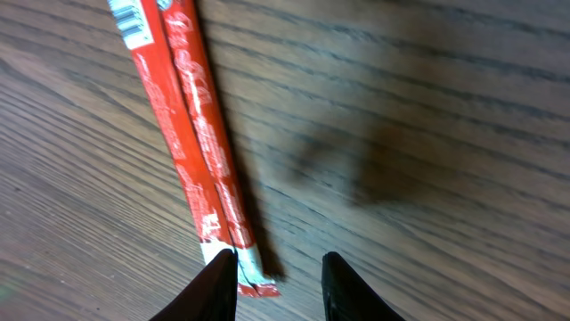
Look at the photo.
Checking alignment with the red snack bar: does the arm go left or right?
left
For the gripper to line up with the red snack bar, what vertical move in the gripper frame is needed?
0.060 meters up
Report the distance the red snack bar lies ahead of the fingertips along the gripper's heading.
0.032 meters
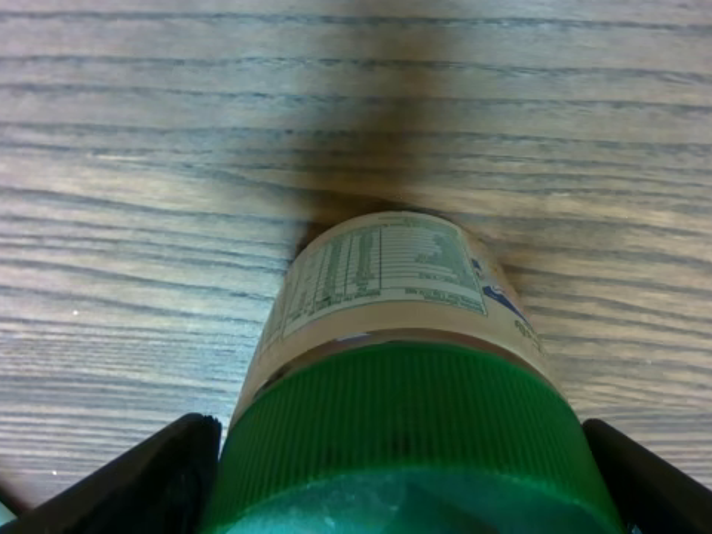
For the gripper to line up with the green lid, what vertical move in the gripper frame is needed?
0.022 meters up
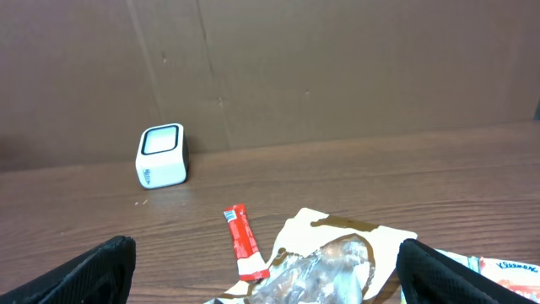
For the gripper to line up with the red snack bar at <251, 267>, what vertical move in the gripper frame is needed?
0.177 meters down
